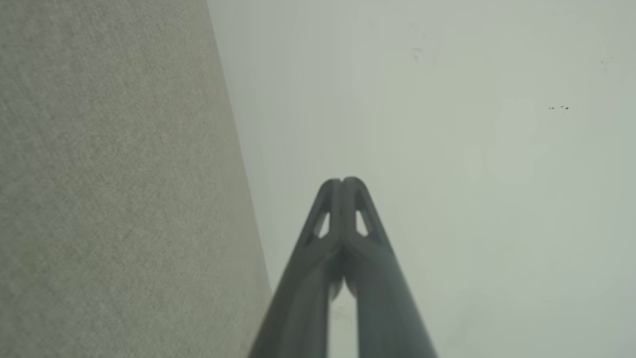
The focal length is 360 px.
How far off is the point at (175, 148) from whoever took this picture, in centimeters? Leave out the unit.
28.6
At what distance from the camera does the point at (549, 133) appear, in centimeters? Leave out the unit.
61.6
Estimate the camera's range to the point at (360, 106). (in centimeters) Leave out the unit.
62.6
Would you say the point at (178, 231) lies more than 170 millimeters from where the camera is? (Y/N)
Y
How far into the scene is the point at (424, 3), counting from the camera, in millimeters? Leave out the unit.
518
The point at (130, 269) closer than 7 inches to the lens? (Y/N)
N
